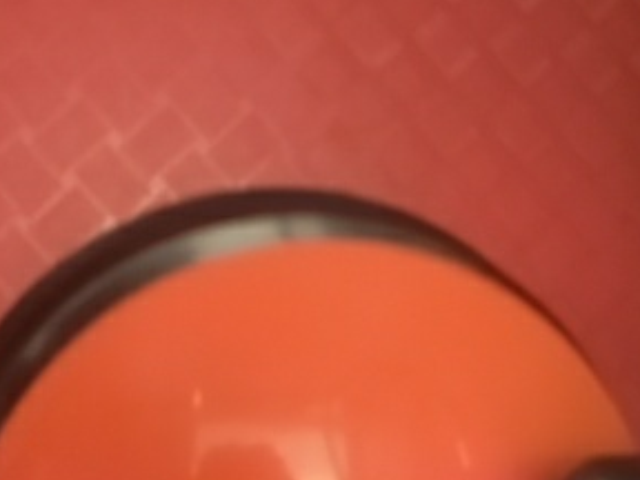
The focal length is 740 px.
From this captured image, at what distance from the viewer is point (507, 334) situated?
77 millimetres

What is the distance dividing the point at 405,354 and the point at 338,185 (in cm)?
4.1

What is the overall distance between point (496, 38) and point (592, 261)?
38 millimetres

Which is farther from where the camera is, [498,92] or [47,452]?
[498,92]

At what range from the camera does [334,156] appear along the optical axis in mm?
111

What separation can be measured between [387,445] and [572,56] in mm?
78

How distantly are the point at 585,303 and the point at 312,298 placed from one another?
62 mm

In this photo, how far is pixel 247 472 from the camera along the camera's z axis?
6.9 centimetres

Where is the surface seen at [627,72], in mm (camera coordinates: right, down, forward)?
(50, -27, 125)

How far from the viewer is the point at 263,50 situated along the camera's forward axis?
0.360 ft

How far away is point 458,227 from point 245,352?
5.3cm

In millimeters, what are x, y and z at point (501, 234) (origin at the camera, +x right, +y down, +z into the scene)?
(28, -1, 115)

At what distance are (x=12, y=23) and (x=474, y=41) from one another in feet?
0.226

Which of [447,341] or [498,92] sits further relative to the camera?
[498,92]

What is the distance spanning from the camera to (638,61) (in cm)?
12.5

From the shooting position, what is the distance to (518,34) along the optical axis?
0.395ft

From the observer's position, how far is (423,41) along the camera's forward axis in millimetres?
116

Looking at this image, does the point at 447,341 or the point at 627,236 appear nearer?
the point at 447,341

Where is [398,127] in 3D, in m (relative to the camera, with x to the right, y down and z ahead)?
(0.012, -0.017, 0.114)

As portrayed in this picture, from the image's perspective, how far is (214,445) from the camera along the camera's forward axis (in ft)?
0.225

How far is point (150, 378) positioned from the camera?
68mm
